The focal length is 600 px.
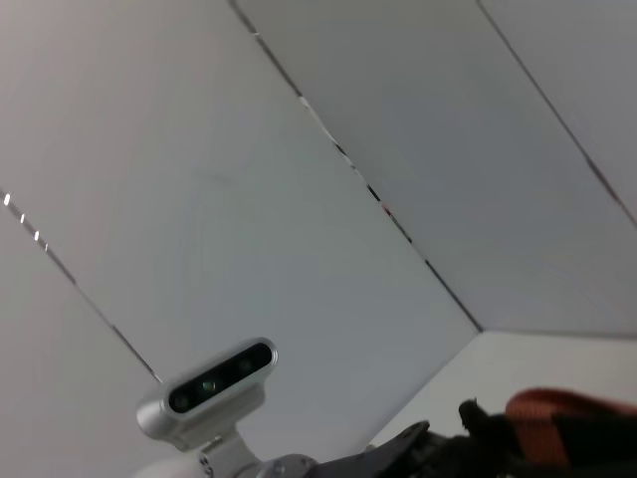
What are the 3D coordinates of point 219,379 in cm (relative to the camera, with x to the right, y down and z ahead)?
(-5.6, 7.4, 31.9)

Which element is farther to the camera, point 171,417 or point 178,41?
point 178,41

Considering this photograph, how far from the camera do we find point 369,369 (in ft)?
3.033

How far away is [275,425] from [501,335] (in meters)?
0.362

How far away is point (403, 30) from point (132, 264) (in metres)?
0.478

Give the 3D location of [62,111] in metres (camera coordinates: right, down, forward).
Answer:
(-0.363, -0.178, 0.839)

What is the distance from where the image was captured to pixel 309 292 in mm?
909

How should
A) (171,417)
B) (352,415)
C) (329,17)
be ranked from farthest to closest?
1. (352,415)
2. (329,17)
3. (171,417)

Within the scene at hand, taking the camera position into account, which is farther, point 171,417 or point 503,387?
point 503,387

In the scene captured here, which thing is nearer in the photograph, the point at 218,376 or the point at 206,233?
the point at 218,376

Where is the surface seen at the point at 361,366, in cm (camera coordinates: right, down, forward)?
(5.5, 19.4, 92.2)

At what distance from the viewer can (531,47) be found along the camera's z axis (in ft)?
1.789

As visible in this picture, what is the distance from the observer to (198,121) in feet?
2.904

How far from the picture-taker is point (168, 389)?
0.307m

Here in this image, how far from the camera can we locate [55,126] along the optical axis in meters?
0.835

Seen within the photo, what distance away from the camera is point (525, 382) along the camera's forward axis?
2.476ft

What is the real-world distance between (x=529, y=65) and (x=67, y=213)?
618 millimetres

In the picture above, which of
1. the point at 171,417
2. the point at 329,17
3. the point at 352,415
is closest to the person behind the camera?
the point at 171,417

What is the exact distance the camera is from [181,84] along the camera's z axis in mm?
883

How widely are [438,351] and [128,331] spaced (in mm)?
468

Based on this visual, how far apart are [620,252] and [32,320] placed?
0.723 metres

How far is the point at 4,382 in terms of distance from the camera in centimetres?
80.0

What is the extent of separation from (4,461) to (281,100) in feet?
2.056
